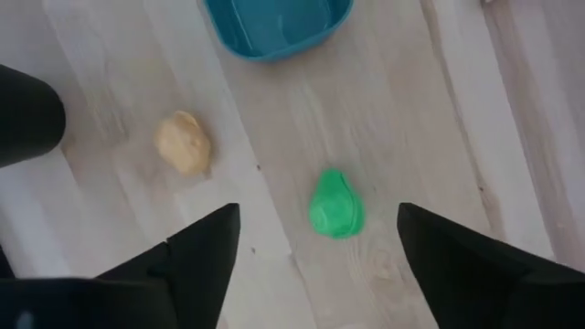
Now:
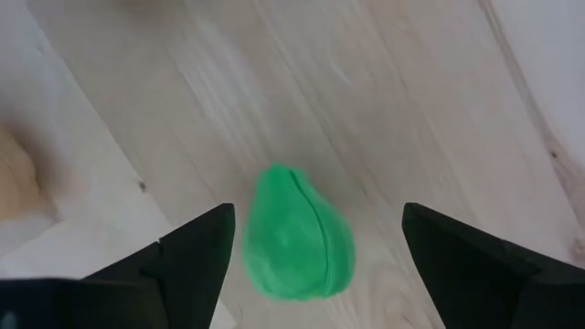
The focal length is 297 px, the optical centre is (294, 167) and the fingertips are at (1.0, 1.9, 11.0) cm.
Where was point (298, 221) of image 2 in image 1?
[341, 197]
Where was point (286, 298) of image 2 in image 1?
[326, 233]
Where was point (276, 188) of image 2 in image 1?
[331, 180]
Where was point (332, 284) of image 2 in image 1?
[352, 229]
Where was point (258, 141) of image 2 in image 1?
[323, 155]
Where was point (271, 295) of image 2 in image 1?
[318, 230]
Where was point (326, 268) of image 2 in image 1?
[351, 220]
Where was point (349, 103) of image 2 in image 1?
[375, 143]
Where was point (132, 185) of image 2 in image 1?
[252, 166]
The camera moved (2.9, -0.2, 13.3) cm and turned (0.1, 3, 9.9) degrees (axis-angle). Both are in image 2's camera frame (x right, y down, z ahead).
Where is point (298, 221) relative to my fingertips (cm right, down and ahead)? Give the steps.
Match in image 1: (341, 197)
Lens distortion: small
With the camera's turn undone = (341, 197) rotated by (-0.1, -3, -9.9) degrees = (330, 190)
Parallax in x = 330 - 298 = 32 px
Pixels from centre = 330 - 294 = 36 px
Depth = (focal length * move right - pixels from centre * move ahead) / parallax = (297 * 2.9 - 36 * 13.3) / 32 = (861.3 - 478.8) / 32 = 382.5 / 32 = 12.0 cm
Right of the camera = (x - centre x) * depth / focal length = (298 - 294) * 12.0 / 297 = 0.2 cm
Down from the camera = (y - centre y) * depth / focal length = (221 - 167) * 12.0 / 297 = 2.2 cm
Offset = (right, down, depth) - fingertips = (0.2, 2.2, 12.0) - (1.0, 1.9, 11.0) = (-0.8, 0.3, 1.0) cm
Is that point where the fingertips would close? maybe
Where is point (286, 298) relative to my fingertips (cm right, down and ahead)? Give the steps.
Match in image 1: (326, 233)
Lens distortion: small
With the camera's turn undone = (326, 233) rotated by (-0.1, -3, -9.9) degrees = (321, 228)
Parallax in y = 228 - 298 = -70 px
Pixels from centre = 228 - 167 = 61 px
Depth = (focal length * move down - pixels from centre * move ahead) / parallax = (297 * (-0.2) - 61 * 13.3) / (-70) = (-59.4 - 811.3) / (-70) = -870.7 / (-70) = 12.4 cm
Right of the camera = (x - centre x) * depth / focal length = (286 - 294) * 12.4 / 297 = -0.3 cm
Down from the camera = (y - centre y) * depth / focal length = (298 - 167) * 12.4 / 297 = 5.5 cm
Offset = (right, down, depth) - fingertips = (-0.3, 5.5, 12.4) - (1.0, 1.9, 11.0) = (-1.3, 3.6, 1.4) cm
Is that point where the fingertips would close? no
